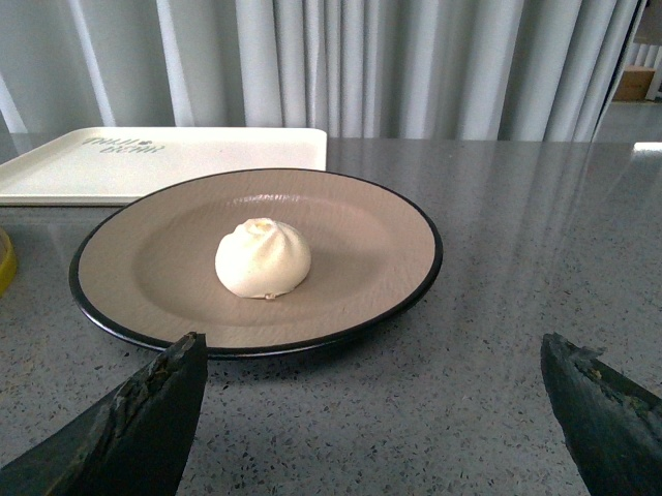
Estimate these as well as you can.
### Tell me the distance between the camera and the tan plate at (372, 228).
30.1 cm

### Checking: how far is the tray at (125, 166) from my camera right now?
52.4 cm

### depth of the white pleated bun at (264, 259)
23.6 cm

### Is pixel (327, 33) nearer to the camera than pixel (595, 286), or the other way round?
Pixel (595, 286)

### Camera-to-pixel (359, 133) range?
65.5 cm

